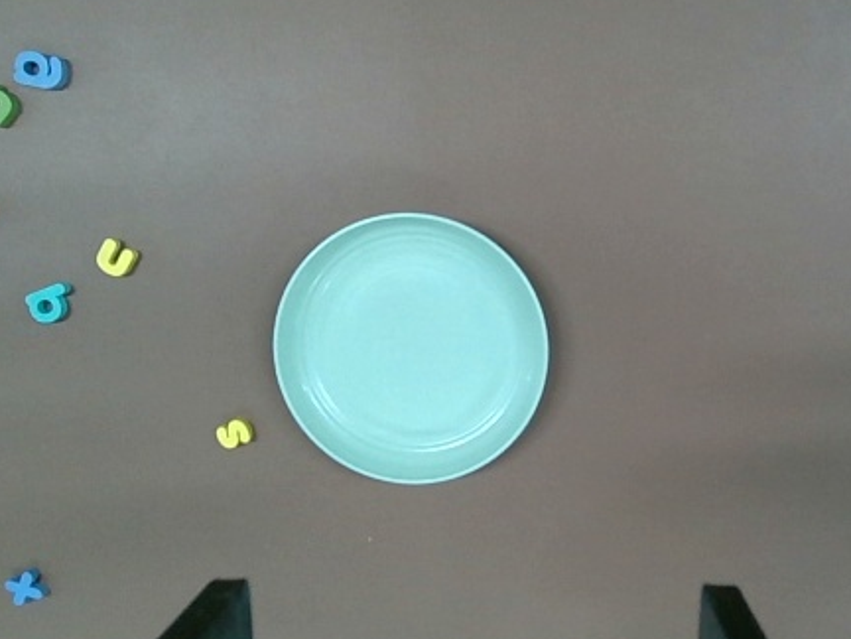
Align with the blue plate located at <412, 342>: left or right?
Left.
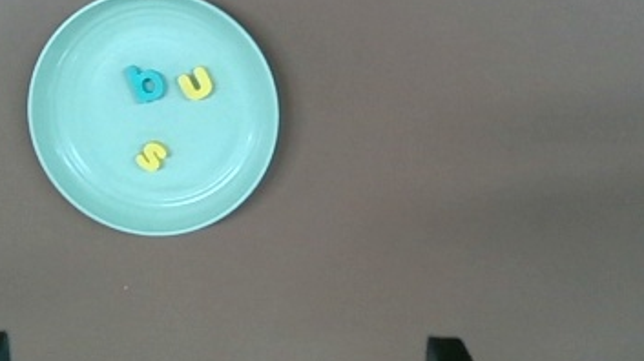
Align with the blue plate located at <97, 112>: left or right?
Left.
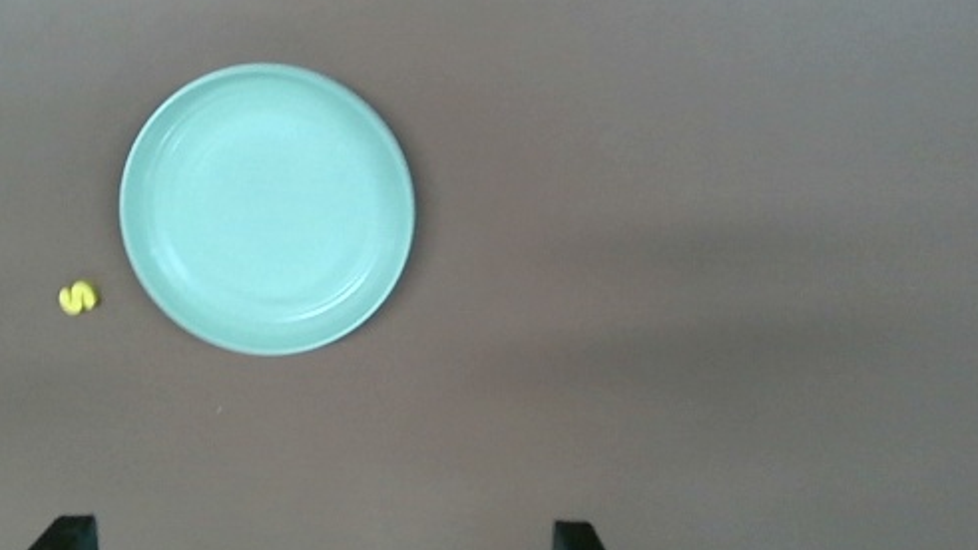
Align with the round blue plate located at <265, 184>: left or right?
Left.
